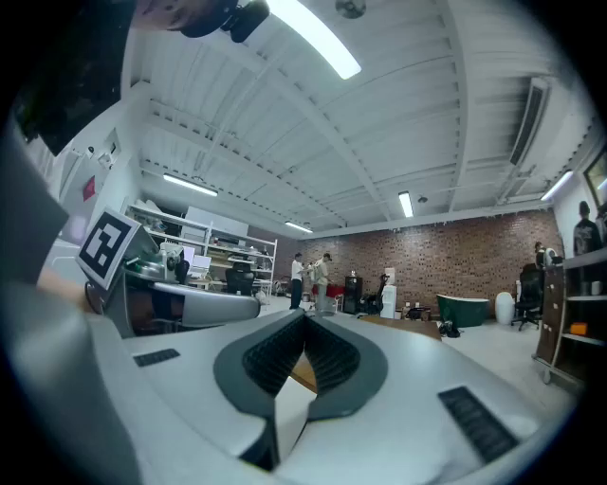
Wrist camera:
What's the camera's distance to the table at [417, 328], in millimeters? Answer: 717 millimeters
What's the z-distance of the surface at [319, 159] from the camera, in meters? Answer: 2.175 meters
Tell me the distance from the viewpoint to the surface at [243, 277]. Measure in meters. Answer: 2.226 meters
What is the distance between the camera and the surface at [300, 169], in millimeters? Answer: 2442 millimeters
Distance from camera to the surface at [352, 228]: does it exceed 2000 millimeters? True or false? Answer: true
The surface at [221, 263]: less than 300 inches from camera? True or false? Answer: true
